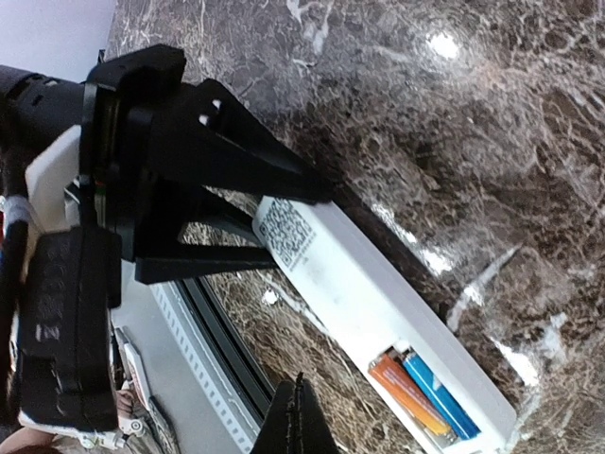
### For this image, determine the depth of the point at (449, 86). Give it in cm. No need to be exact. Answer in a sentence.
The depth of the point at (449, 86) is 10 cm.

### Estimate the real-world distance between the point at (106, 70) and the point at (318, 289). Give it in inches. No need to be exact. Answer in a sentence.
The distance of the point at (106, 70) from the point at (318, 289) is about 5 in.

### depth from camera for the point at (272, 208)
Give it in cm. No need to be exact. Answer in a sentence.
Relative to the camera, the point at (272, 208) sits at a depth of 15 cm.

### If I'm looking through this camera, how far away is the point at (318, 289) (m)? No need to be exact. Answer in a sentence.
From the lens, the point at (318, 289) is about 0.13 m away.

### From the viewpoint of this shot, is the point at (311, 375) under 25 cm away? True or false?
true

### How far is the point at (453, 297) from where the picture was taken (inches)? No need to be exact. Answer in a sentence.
Measured from the camera, the point at (453, 297) is 4 in away.

